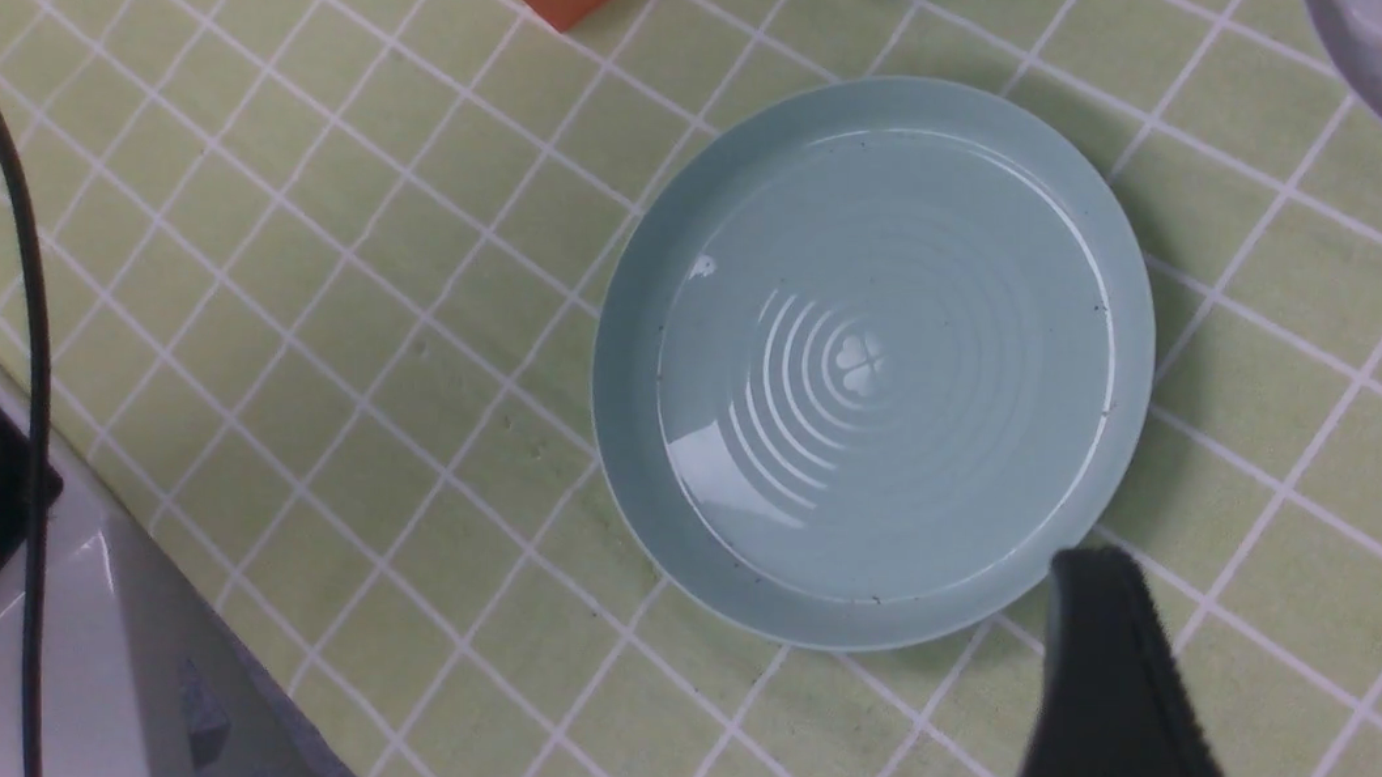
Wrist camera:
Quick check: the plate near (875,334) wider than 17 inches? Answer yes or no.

no

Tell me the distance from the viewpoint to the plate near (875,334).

approx. 39.5 centimetres

